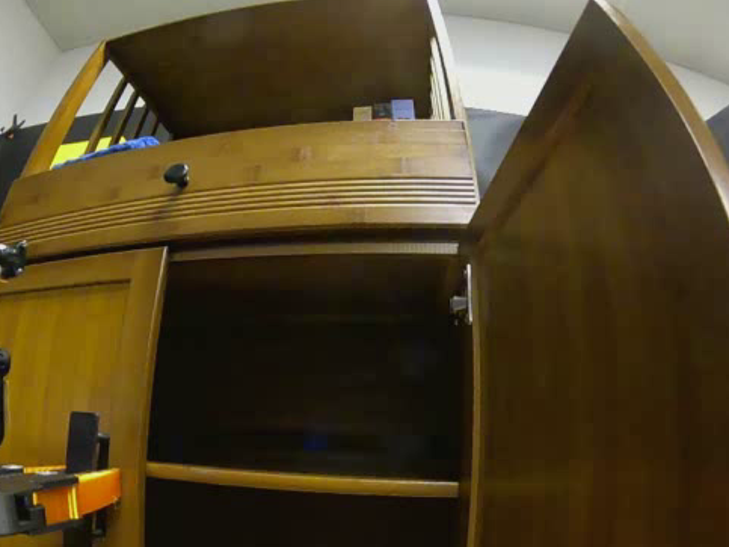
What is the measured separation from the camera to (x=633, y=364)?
13.9cm

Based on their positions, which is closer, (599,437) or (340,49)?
(599,437)

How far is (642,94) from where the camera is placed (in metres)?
0.134

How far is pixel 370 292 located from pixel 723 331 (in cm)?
46.3

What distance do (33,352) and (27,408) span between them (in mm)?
65

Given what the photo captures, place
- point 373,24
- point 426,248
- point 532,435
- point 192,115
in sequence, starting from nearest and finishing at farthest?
point 532,435, point 426,248, point 373,24, point 192,115

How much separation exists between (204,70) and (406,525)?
3.316 feet

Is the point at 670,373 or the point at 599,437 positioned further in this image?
the point at 599,437

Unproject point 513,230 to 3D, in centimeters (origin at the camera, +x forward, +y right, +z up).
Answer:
(27.0, 8.5, 3.1)

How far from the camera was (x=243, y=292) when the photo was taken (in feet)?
1.816

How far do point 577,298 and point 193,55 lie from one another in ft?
3.013

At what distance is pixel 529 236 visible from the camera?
0.247m

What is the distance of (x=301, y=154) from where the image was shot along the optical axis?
0.471 meters

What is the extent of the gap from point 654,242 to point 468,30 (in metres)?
2.199

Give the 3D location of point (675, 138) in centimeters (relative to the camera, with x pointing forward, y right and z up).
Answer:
(11.9, 9.2, 5.2)

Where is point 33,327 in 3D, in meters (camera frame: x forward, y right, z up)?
(0.415, -0.340, -0.043)

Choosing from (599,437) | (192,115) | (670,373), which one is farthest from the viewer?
(192,115)

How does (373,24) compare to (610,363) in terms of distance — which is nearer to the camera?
(610,363)

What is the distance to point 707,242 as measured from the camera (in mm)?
107

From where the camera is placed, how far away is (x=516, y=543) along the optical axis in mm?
201

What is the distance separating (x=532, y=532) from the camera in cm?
18.7

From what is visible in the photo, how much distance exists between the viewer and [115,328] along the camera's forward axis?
1.331ft

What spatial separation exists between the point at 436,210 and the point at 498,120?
1.057 metres
